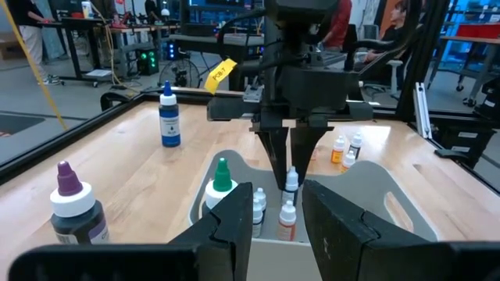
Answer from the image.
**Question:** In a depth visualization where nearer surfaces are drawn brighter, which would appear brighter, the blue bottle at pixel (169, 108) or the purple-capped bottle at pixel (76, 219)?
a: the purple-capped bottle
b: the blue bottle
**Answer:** a

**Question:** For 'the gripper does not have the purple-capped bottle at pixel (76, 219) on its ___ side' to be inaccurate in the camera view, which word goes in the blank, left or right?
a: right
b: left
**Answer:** b

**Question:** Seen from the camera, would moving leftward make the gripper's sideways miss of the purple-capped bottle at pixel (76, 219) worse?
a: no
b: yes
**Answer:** a

